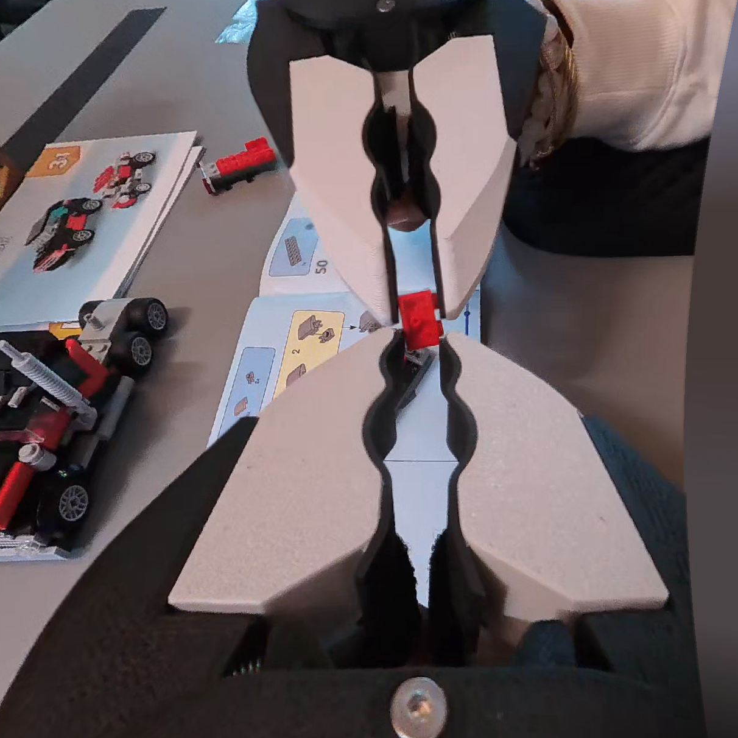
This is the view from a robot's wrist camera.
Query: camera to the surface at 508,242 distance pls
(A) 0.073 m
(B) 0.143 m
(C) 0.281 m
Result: (C)
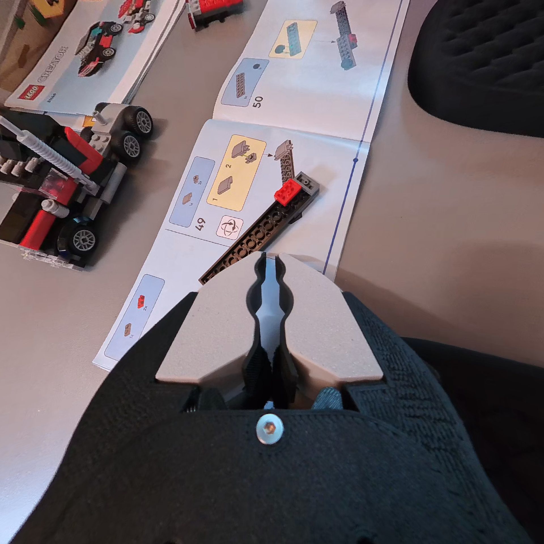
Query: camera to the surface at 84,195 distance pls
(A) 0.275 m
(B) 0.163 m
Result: (B)
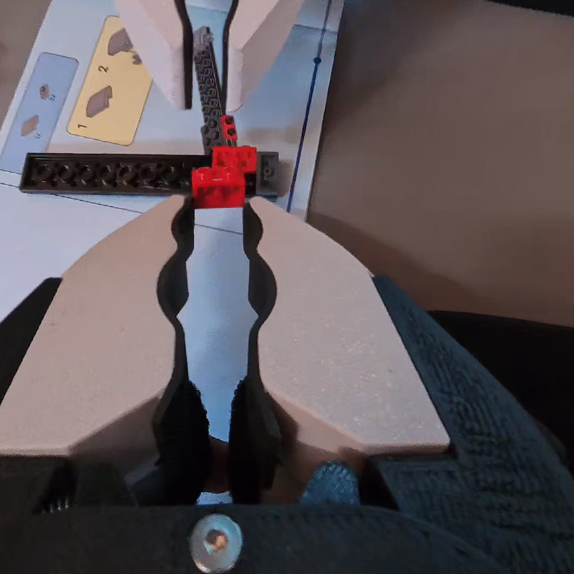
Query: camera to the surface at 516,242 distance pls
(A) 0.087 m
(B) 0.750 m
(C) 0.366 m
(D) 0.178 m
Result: (D)
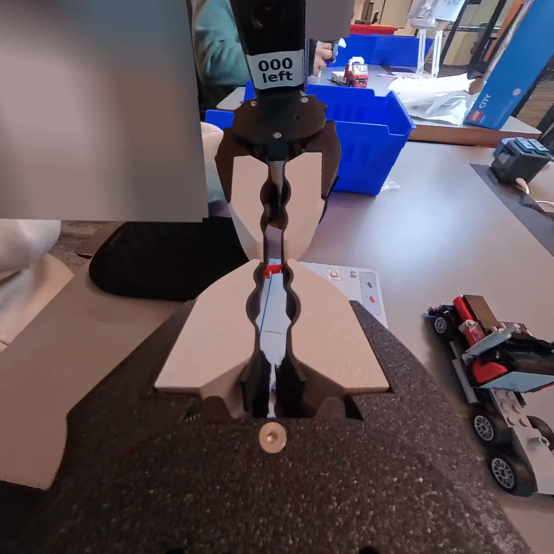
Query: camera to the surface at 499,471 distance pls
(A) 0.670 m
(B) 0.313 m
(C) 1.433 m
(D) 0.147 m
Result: (D)
